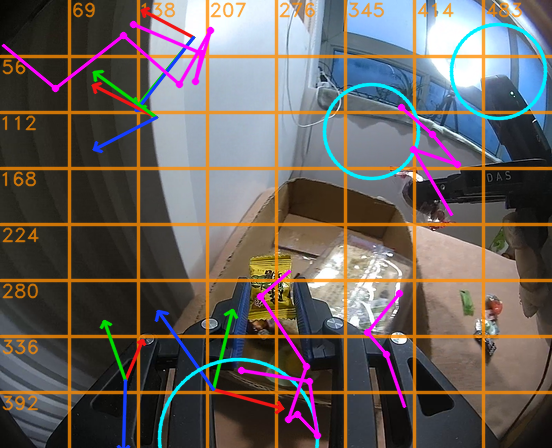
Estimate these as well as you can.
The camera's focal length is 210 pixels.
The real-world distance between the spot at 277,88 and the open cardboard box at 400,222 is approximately 31 centimetres.
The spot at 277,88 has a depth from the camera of 33 centimetres.
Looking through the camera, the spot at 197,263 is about 20 centimetres away.
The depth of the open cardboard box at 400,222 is 24 centimetres.
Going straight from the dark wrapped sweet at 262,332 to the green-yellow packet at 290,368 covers 4 centimetres.
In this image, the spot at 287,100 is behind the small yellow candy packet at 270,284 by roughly 30 centimetres.
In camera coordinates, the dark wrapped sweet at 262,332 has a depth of 16 centimetres.
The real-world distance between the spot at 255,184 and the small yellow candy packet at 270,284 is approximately 26 centimetres.
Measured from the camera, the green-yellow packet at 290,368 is 14 centimetres away.
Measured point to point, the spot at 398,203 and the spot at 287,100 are 59 centimetres apart.
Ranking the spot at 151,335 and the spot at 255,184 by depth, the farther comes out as the spot at 255,184.
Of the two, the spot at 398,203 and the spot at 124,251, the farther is the spot at 398,203.
